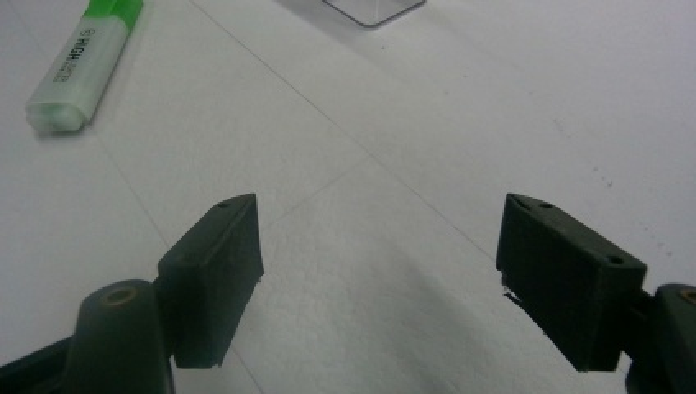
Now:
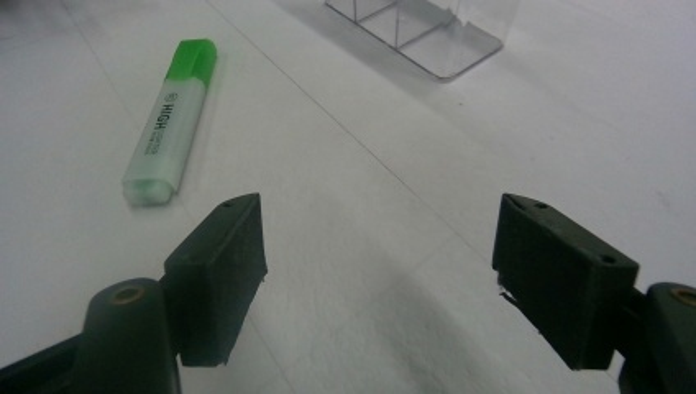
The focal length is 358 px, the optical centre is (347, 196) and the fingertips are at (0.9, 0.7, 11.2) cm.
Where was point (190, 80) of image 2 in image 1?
[109, 18]
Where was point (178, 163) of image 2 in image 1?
[92, 93]
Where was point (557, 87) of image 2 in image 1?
[473, 36]
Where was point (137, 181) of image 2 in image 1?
[42, 106]
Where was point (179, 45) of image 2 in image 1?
out of view
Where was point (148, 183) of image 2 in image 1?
[56, 107]
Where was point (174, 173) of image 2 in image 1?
[87, 102]
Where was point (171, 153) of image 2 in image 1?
[84, 82]
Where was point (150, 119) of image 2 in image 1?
[63, 50]
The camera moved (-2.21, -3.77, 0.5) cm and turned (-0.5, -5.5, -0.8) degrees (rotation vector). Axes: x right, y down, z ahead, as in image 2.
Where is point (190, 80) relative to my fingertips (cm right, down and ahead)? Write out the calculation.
In image 1: (109, 18)
Lens distortion: small
Corrected for the turn = (109, 18) rotated by (0.5, 5.5, 0.8) degrees = (157, 21)
Parallax in y = 21 − 80 = -59 px
Pixels from centre = 21 − 196 = -175 px
Depth = (focal length × move down − pixels from centre × move ahead) ÷ parallax = (358 × (-3.77) − (-175) × 0.5) ÷ (-59) = (-1349.66 − (-87.5)) ÷ (-59) = -1262.16 ÷ (-59) = 21.4 cm
Right of the camera = (x − centre x) × depth ÷ focal length = (190 − 347) × 21.4 ÷ 358 = -9.4 cm
Down from the camera = (y − centre y) × depth ÷ focal length = (80 − 196) × 21.4 ÷ 358 = -6.9 cm
Offset = (right, down, depth) − fingertips = (-9.4, -6.9, 21.4) − (0.9, 0.7, 11.2) = (-10.3, -7.6, 10.2) cm
Between the fingers? no
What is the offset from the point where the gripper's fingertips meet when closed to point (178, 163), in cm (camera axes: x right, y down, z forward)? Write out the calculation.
In image 1: (92, 93)
Lens distortion: small
Corrected for the turn = (92, 93) rotated by (0.5, 5.5, 0.8) degrees = (141, 93)
Parallax in y = 93 − 163 = -70 px
Pixels from centre = 93 − 196 = -103 px
Depth = (focal length × move down − pixels from centre × move ahead) ÷ parallax = (358 × (-3.77) − (-103) × 0.5) ÷ (-70) = (-1349.66 − (-51.5)) ÷ (-70) = -1298.16 ÷ (-70) = 18.5 cm
Right of the camera = (x − centre x) × depth ÷ focal length = (178 − 347) × 18.5 ÷ 358 = -8.7 cm
Down from the camera = (y − centre y) × depth ÷ focal length = (163 − 196) × 18.5 ÷ 358 = -1.7 cm
Offset = (right, down, depth) − fingertips = (-8.7, -1.7, 18.5) − (0.9, 0.7, 11.2) = (-9.6, -2.4, 7.3) cm
Between the fingers? no
